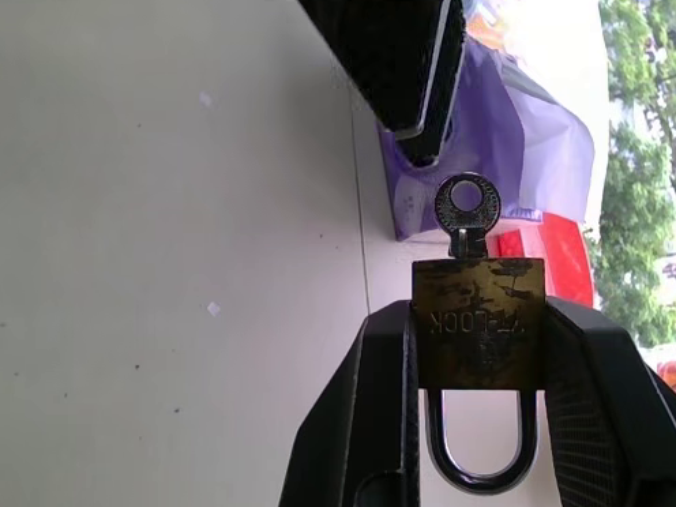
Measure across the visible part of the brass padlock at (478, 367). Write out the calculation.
Real size ≈ 6.1 cm
Edges: (478, 176), (478, 492)
Apparent size = 492 - 176 = 316 px
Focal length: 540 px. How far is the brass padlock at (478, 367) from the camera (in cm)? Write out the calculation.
Distance = focal length * real size / apparent size = 540 * 6.1 / 316 = 10.4 cm
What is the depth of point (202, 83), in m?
0.238
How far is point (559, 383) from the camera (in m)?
0.084
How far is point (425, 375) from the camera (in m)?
0.095
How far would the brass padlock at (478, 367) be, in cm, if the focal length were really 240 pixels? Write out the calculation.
Distance = focal length * real size / apparent size = 240 * 6.1 / 316 = 4.6 cm
